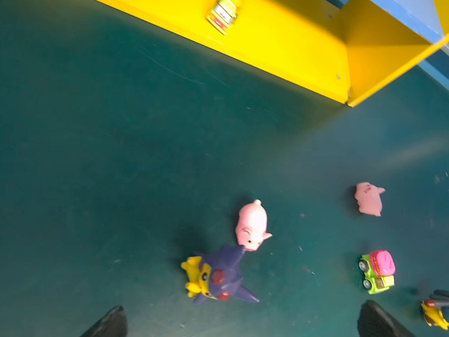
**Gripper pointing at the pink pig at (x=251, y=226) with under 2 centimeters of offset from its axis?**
no

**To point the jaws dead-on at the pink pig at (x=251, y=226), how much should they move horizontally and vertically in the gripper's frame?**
The sideways and vertical offset from the gripper's axis to the pink pig at (x=251, y=226) is 1.3 centimeters right and 5.6 centimeters down.

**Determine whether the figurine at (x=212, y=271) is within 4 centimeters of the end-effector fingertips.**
no

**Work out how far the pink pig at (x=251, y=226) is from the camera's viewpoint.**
The camera is separated from the pink pig at (x=251, y=226) by 23.4 centimeters.

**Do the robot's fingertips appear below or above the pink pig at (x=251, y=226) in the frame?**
In the frame, the robot's fingertips are below the pink pig at (x=251, y=226).

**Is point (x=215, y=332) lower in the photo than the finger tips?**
Yes.

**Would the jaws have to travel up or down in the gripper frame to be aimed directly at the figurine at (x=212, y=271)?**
In the gripper frame, pointing straight at the figurine at (x=212, y=271) requires the gripper to move down.

